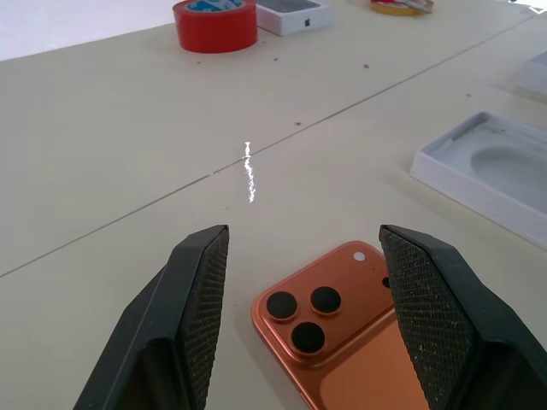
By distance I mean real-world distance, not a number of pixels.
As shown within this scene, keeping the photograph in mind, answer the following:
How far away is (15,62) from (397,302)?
54.2cm

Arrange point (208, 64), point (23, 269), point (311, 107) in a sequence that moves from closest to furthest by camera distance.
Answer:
1. point (23, 269)
2. point (311, 107)
3. point (208, 64)

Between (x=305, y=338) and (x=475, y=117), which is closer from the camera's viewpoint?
(x=305, y=338)

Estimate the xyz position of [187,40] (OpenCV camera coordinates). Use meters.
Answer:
(-0.112, -0.218, 0.442)

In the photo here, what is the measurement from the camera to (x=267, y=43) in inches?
18.19

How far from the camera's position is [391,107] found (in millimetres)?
318

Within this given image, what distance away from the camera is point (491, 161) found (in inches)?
9.78

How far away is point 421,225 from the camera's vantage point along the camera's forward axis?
0.206m

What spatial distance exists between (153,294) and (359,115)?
11.02 inches

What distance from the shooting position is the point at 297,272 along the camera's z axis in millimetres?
171

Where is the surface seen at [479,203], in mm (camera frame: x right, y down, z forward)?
(129, -2, 211)

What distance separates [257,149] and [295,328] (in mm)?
160

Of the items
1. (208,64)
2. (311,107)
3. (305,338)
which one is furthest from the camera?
(208,64)

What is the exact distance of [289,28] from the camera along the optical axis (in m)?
0.482

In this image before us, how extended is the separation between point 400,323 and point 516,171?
211mm

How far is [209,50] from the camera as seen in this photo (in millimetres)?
438

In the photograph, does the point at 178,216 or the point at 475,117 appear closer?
the point at 178,216

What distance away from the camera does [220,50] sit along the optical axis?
0.438 metres

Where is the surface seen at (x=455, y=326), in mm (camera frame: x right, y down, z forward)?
(34, 23, 63)

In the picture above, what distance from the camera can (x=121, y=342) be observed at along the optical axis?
0.060m

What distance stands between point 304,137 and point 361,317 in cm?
16.9

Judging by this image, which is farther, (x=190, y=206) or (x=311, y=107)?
(x=311, y=107)

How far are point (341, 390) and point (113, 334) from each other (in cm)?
10.1
